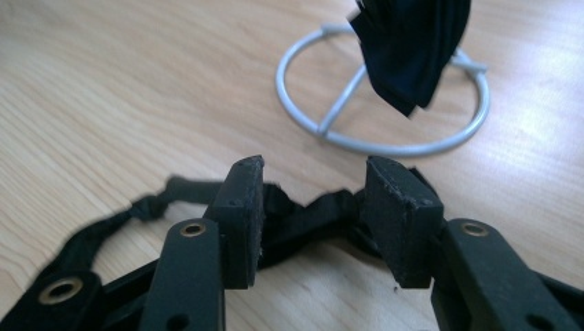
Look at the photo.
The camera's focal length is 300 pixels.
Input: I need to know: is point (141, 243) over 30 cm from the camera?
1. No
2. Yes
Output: 1.
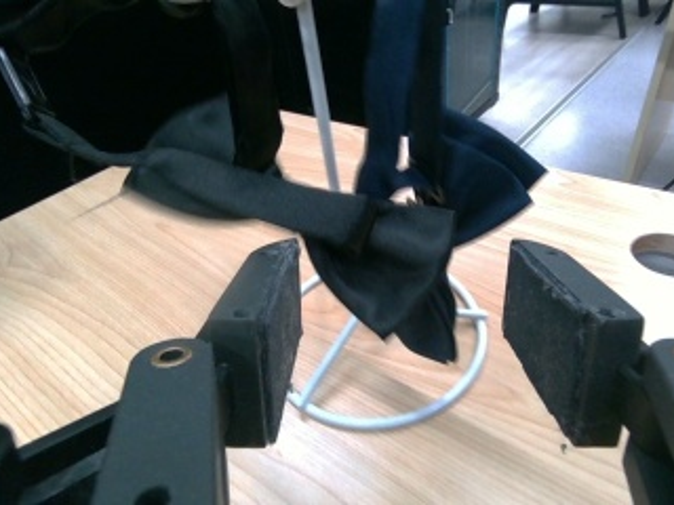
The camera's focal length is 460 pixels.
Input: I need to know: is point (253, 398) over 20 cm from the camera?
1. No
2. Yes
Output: 1.
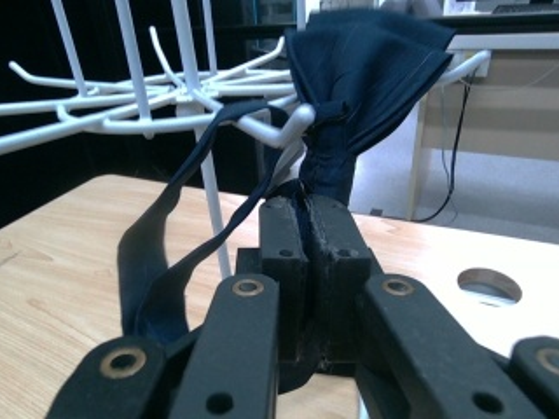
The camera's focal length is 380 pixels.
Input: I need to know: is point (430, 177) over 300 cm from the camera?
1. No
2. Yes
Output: 1.
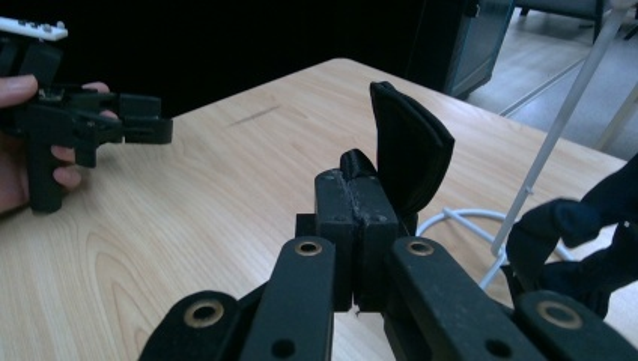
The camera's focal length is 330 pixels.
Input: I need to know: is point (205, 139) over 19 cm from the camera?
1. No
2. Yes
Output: 2.
